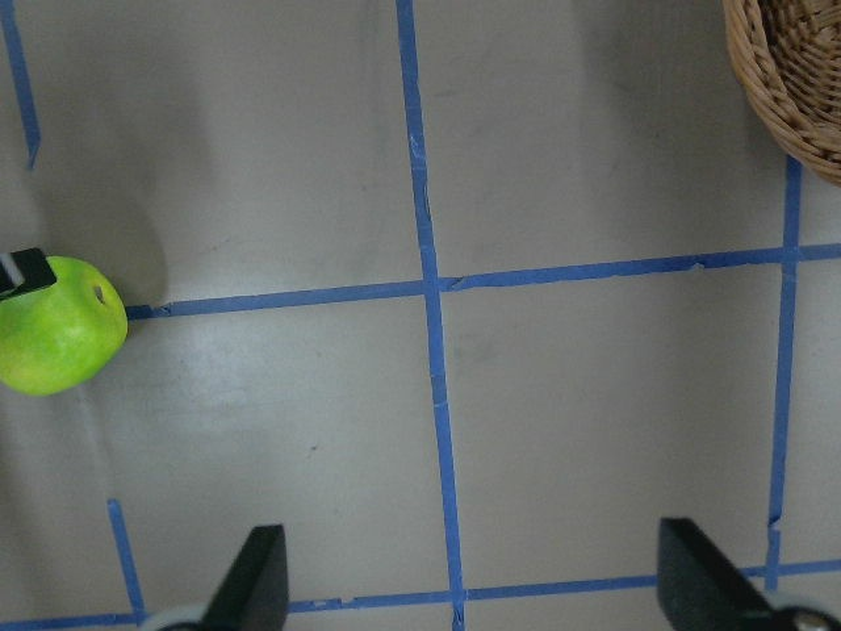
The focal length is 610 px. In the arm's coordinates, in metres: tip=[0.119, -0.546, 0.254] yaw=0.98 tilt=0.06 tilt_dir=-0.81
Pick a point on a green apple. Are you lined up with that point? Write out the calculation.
Green apple: pixel (62, 329)
Spot straight below the gripper: (446, 336)
Error right in the image ~ -0.219 m
Error up in the image ~ 0.024 m
Image right, in the arm's axes = (cos(yaw), sin(yaw)) = (cos(0.98), sin(0.98)) = (0.557, 0.830)
Image up, in the arm's axes = (-sin(yaw), cos(yaw)) = (-0.830, 0.557)
Move = error right * image right + error up * image up = -0.219 * (0.557, 0.830) + 0.024 * (-0.830, 0.557) = (-0.142, -0.168) m
Target = tip + move = (0.119, -0.546) + (-0.142, -0.168) = (-0.023, -0.714) m
Distance to move = sqrt((-0.142)**2 + (-0.168)**2) = 0.220 m
Lined up (within 0.02 m)? 0.220 >= 0.02, so no
